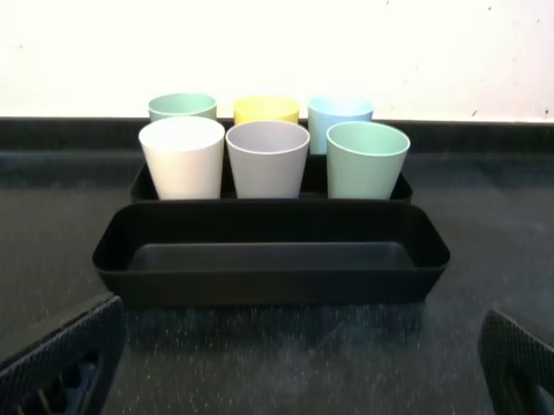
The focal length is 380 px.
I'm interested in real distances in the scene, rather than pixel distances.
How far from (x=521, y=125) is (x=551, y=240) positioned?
203 millimetres

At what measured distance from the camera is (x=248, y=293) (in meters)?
0.28

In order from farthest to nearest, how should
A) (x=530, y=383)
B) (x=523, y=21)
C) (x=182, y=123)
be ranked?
(x=523, y=21) > (x=182, y=123) > (x=530, y=383)

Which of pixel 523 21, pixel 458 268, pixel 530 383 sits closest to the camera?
pixel 530 383

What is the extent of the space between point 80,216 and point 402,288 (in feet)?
1.05

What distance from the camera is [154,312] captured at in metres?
0.28

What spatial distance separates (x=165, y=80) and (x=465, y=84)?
37.4cm

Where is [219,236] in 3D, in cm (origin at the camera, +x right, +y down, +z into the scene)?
(-5.2, 2.7, 34.2)

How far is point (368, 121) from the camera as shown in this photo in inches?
16.22

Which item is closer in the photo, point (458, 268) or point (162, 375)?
point (162, 375)

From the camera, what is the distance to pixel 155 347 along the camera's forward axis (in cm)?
25.6

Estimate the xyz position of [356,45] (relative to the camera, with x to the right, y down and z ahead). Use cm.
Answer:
(9.3, -19.1, 43.8)

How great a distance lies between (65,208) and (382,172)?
0.33 meters

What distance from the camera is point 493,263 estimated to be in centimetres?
33.0

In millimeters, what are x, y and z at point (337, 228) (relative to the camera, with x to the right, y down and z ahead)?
(55, 19, 336)

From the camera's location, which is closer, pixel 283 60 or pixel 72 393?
pixel 72 393

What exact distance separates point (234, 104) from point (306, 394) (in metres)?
0.32

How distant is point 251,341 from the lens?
26.1 centimetres

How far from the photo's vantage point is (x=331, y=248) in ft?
1.12

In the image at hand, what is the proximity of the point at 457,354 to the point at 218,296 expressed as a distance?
0.568 ft

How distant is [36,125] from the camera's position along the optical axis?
0.48 meters

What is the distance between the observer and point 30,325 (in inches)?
10.62
